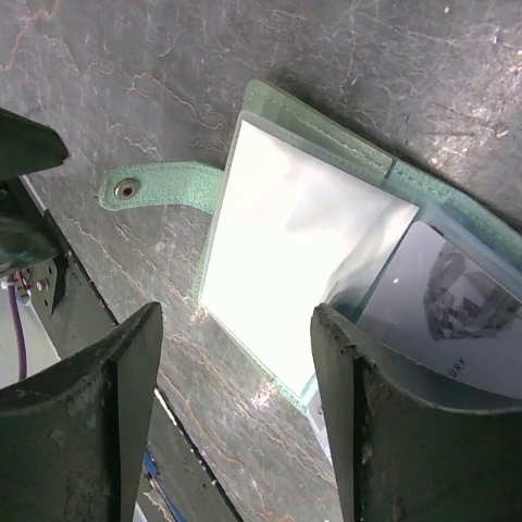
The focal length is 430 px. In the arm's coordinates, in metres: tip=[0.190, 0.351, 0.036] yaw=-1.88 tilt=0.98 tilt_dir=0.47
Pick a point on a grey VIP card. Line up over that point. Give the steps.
Grey VIP card: at (435, 309)
Spot straight below the gripper: (266, 301)
Offset right in the image ≈ 0.064 m
Offset up in the image ≈ 0.016 m
Image right, in the arm's axes = (cos(yaw), sin(yaw)) = (cos(-1.88), sin(-1.88)) = (-0.304, -0.953)
Image up, in the arm's axes = (-sin(yaw), cos(yaw)) = (0.953, -0.304)
Move = offset right × image right + offset up × image up = 0.064 × (-0.304, -0.953) + 0.016 × (0.953, -0.304) = (-0.004, -0.066) m
New position = tip + move = (0.190, 0.351) + (-0.004, -0.066) = (0.186, 0.285) m
Distance to move = √((-0.004)² + (-0.066)²) = 0.066 m
Lined up to begin with (within 0.02 m)? 0.066 ≥ 0.02, so no
